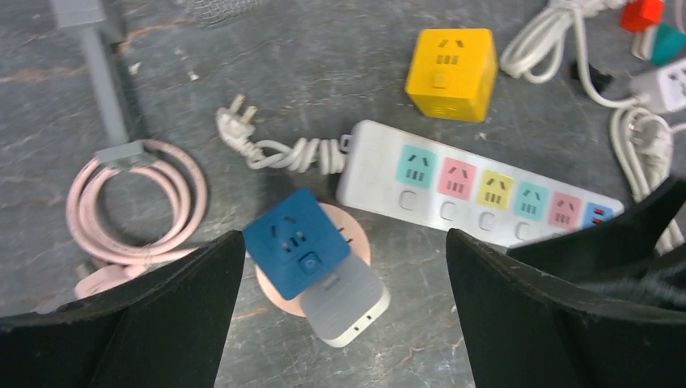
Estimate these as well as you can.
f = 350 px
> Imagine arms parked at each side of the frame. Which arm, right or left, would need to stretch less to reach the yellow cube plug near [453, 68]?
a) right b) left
a
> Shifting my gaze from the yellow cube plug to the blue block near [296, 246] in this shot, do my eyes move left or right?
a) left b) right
a
